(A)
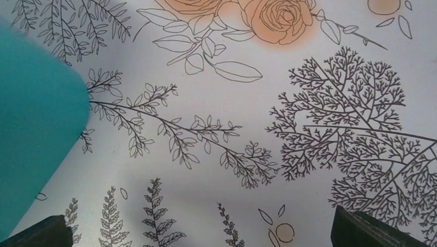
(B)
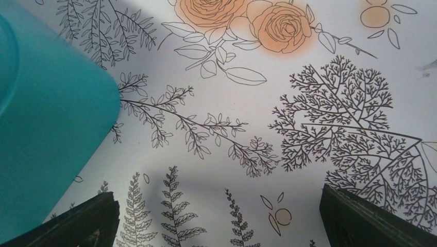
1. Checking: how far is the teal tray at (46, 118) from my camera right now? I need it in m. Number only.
0.078
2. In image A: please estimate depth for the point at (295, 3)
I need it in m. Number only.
0.124
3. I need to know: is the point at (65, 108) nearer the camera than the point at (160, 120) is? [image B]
Yes.
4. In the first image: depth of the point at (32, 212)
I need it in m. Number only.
0.119
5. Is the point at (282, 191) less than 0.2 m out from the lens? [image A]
Yes.
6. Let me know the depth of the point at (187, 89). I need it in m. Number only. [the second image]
0.112
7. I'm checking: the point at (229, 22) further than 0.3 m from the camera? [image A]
No.
